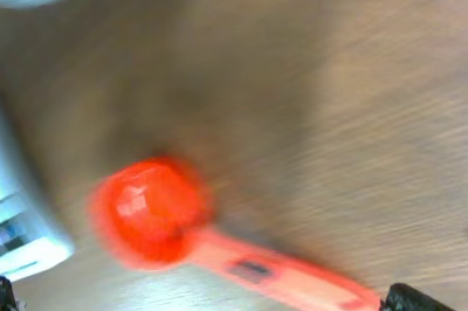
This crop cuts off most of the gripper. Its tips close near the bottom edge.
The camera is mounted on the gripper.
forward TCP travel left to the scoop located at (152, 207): 11 cm
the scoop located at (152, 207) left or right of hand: Left
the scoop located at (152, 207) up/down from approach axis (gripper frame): Down by 4 cm
